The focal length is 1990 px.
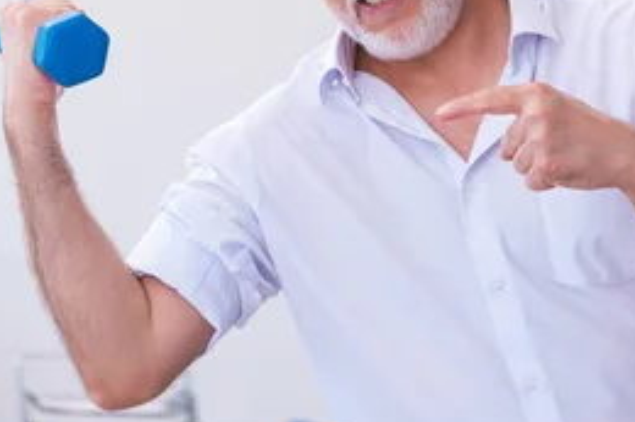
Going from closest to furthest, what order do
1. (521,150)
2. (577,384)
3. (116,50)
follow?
(521,150) → (577,384) → (116,50)

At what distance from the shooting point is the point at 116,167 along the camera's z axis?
281 inches

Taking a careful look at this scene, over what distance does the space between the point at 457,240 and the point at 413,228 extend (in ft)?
0.17

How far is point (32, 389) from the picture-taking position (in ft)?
11.0

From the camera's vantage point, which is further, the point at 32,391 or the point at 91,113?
the point at 91,113

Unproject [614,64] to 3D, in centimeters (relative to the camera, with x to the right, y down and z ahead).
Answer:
(30, -15, 202)

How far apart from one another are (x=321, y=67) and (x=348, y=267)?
0.73 feet

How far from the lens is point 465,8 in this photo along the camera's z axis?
2.13m

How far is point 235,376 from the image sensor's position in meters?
7.22

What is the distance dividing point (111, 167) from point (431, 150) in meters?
5.15

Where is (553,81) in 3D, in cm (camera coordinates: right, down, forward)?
(24, -13, 204)

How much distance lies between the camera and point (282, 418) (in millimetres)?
7261

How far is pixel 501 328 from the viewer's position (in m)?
1.97

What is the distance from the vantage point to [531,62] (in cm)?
208

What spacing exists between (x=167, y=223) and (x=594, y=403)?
1.58 ft

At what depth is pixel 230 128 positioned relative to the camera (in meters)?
2.15

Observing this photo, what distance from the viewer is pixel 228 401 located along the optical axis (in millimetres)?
7227

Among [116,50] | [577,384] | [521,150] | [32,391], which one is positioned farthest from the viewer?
[116,50]

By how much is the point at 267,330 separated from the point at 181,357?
5.22m

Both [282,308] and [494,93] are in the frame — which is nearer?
[494,93]

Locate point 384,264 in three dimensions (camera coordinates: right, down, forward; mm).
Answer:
(68, 55, 2029)

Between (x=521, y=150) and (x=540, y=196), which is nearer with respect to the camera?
(x=521, y=150)

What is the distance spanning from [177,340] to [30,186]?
9.0 inches
